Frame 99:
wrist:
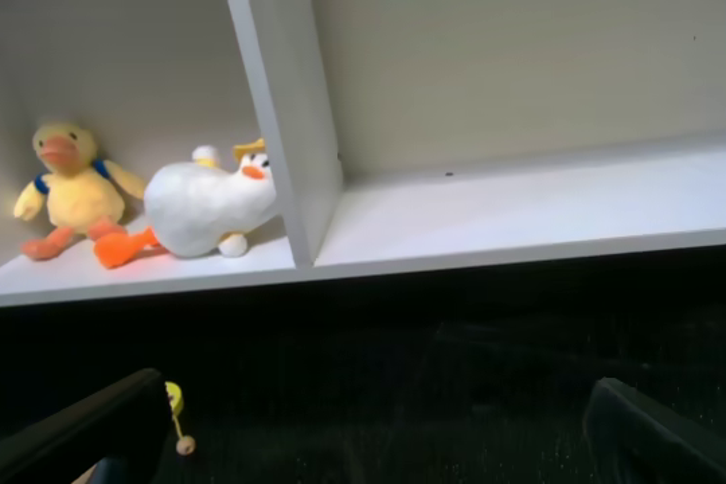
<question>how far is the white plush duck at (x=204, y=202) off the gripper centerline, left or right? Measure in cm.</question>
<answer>For the white plush duck at (x=204, y=202): 13.4 centimetres left.</answer>
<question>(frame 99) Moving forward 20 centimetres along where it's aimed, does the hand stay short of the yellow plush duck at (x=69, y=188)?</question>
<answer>Yep.</answer>
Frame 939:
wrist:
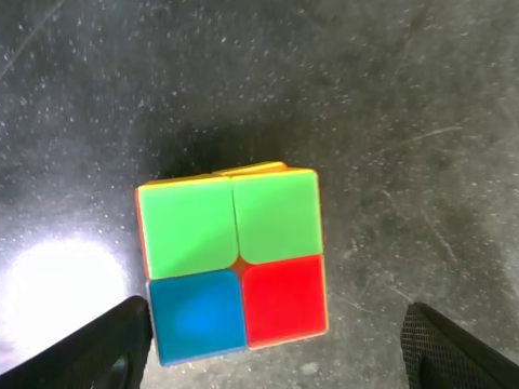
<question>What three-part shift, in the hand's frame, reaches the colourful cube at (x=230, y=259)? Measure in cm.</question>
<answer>You'd move 1.3 centimetres left, 1.4 centimetres up and 0.2 centimetres forward.</answer>
